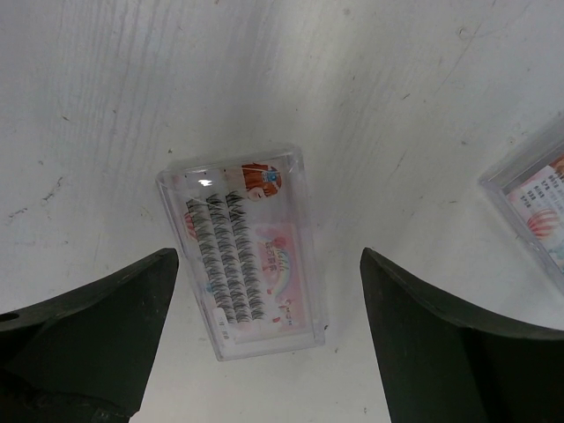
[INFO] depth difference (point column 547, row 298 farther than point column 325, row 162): 2.0 inches
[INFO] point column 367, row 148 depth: 6.2 inches
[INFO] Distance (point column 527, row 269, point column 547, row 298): 1.2 inches
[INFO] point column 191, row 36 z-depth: 5.2 inches
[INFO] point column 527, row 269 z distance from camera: 7.8 inches
